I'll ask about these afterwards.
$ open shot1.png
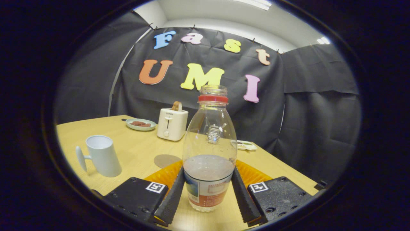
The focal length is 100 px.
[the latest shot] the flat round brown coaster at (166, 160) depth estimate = 31.2 centimetres.
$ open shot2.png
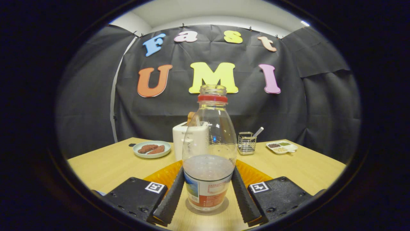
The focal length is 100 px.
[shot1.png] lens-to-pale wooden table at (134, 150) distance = 29.8 centimetres.
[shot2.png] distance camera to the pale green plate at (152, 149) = 45.4 centimetres.
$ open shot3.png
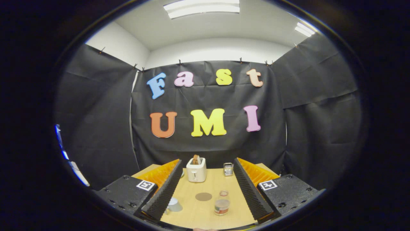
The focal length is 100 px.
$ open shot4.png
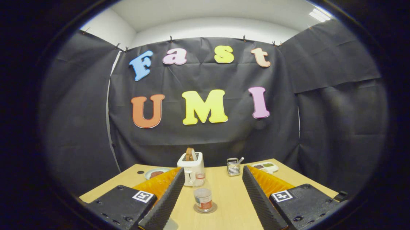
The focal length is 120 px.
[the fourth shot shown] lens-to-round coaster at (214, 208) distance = 33.0 centimetres.
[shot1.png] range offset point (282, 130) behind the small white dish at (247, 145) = 28.6 centimetres.
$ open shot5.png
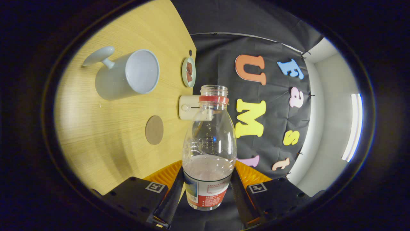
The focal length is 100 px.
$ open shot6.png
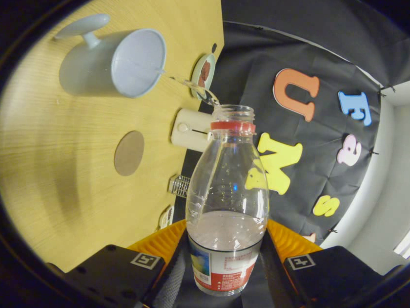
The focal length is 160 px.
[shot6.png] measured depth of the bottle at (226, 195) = 9.4 centimetres.
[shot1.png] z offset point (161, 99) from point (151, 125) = 18.6 centimetres.
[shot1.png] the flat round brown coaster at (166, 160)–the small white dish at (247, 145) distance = 49.0 centimetres.
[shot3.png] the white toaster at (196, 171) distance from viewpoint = 62.8 centimetres.
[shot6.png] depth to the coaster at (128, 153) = 33.1 centimetres.
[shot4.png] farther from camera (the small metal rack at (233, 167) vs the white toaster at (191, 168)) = The small metal rack.
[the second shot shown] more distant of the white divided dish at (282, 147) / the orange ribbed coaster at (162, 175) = The white divided dish.
